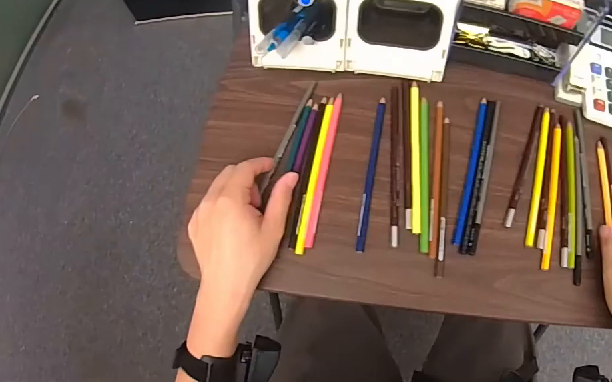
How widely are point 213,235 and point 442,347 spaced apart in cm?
40.2

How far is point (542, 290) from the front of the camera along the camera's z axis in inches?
13.46

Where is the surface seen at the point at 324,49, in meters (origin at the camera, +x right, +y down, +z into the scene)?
(0.014, -0.152, 0.423)

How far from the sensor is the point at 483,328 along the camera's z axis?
525 millimetres

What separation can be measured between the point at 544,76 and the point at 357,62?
22.4 centimetres

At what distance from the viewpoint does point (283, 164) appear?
419mm

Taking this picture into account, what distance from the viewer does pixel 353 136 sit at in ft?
1.374

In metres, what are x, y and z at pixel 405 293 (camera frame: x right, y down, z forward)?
(0.091, 0.094, 0.362)

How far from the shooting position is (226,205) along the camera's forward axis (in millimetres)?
349

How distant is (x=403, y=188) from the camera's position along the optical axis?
0.394m

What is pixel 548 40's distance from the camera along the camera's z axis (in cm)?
40.7

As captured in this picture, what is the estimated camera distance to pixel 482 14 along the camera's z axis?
17.32 inches

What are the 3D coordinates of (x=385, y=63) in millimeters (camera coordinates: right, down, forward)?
(78, -136, 414)

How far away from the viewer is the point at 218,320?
34.8 centimetres
